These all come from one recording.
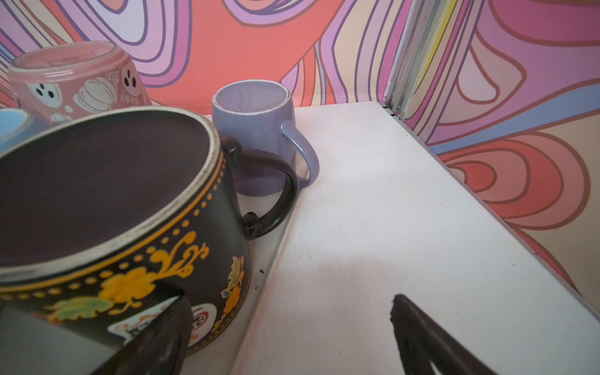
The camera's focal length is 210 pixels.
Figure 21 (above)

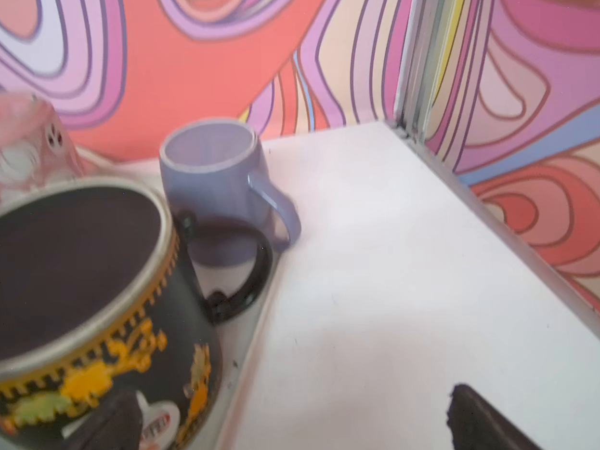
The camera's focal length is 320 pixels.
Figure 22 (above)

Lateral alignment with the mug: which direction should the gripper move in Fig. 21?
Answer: Left
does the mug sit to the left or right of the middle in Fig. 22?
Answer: Left
